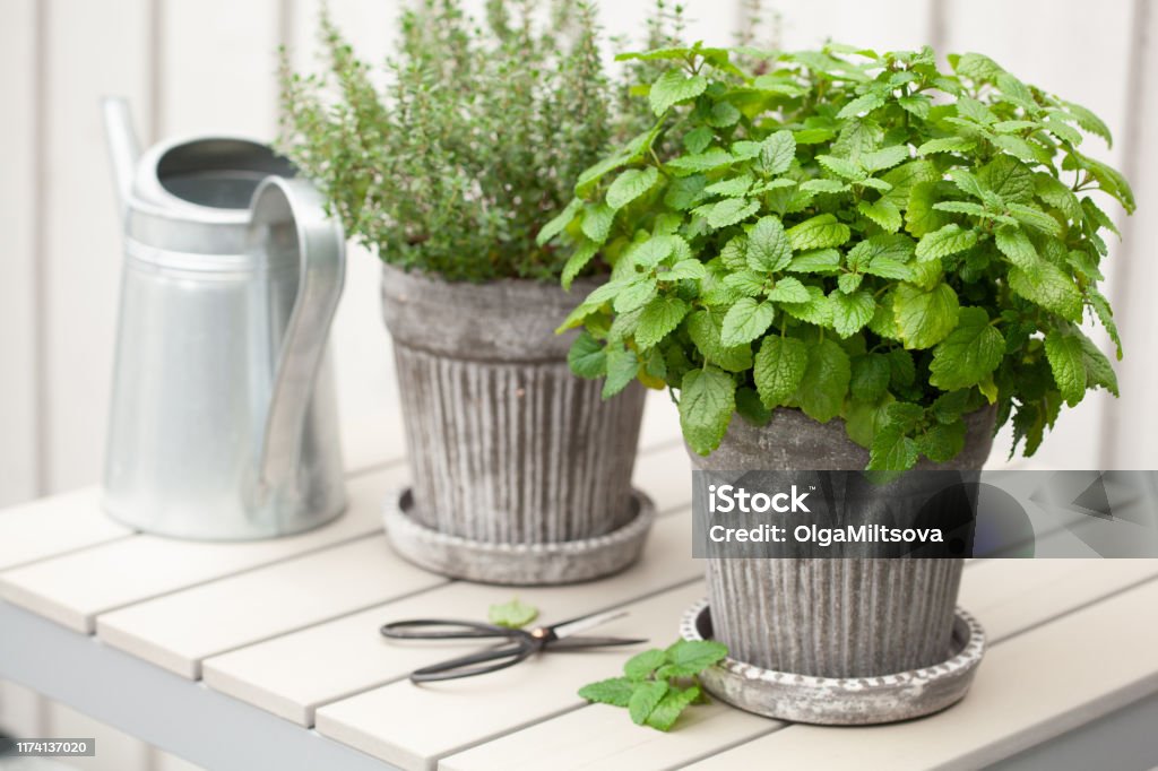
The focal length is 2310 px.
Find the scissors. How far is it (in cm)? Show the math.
Position in the image: (503, 652)
Edges: (386, 635), (645, 640)
Apparent size = sqrt((645 - 386)**2 + (640 - 635)**2) = 259 px
Actual size ~ 13.8 cm
Depth = focal length * actual size / apparent size = 2310 * 13.8 / 259 = 123.1 cm
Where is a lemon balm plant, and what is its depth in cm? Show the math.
Position in the image: (846, 315)
Edges: (840, 718), (846, 51)
Apparent size = sqrt((846 - 840)**2 + (718 - 51)**2) = 667 px
Actual size ~ 31.5 cm
Depth = focal length * actual size / apparent size = 2310 * 31.5 / 667 = 109.1 cm
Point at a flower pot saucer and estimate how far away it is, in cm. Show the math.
Position in the image: (841, 690)
Edges: (701, 681), (969, 683)
Apparent size = sqrt((969 - 701)**2 + (683 - 681)**2) = 268 px
Actual size ~ 13.2 cm
Depth = focal length * actual size / apparent size = 2310 * 13.2 / 268 = 113.8 cm
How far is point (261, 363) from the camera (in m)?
1.348
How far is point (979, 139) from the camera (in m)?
1.085
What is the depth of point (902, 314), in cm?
104.4
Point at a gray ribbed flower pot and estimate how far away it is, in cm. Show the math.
Position in the image: (504, 425)
Edges: (431, 277), (588, 575)
Apparent size = sqrt((588 - 431)**2 + (575 - 277)**2) = 337 px
Actual size ~ 18.9 cm
Depth = focal length * actual size / apparent size = 2310 * 18.9 / 337 = 129.6 cm
